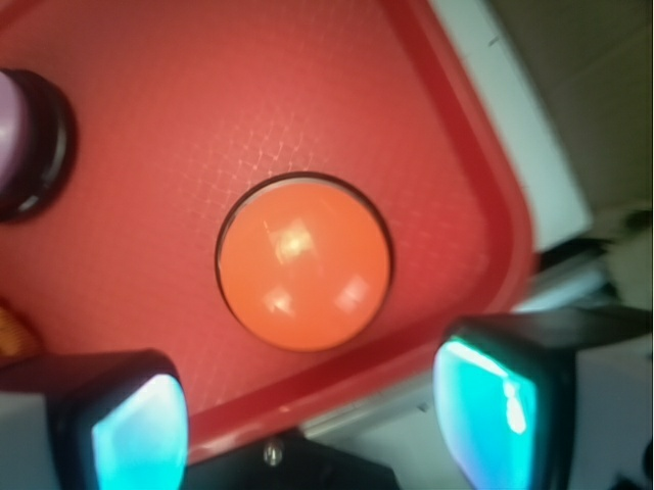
what depth is point (194, 376) at
(Unit: centimetres) Digits only.
17.7
Give the depth of point (280, 324) relative to the camera. (Unit: centimetres) Digits only.
13.2
Guess how far point (541, 194) is from the lens. (Unit: centimetres) Digits only.
18.2
